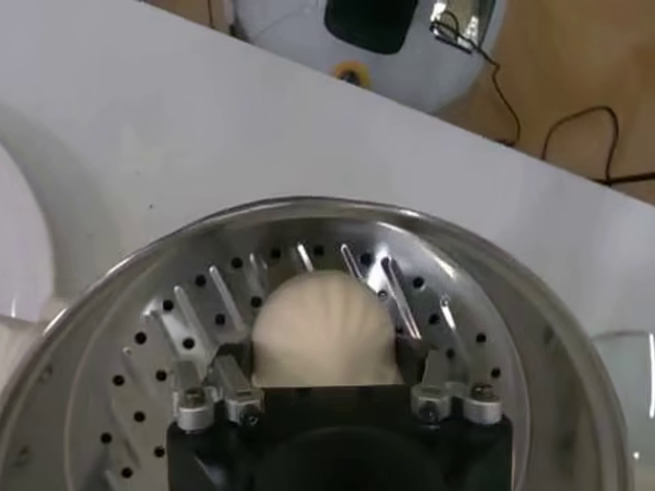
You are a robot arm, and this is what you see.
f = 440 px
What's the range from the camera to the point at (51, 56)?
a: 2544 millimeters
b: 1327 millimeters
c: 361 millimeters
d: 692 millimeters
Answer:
c
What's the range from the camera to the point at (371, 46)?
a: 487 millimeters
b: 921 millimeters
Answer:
b
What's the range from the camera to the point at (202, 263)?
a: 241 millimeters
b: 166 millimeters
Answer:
a
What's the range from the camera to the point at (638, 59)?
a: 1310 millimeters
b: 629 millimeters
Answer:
a
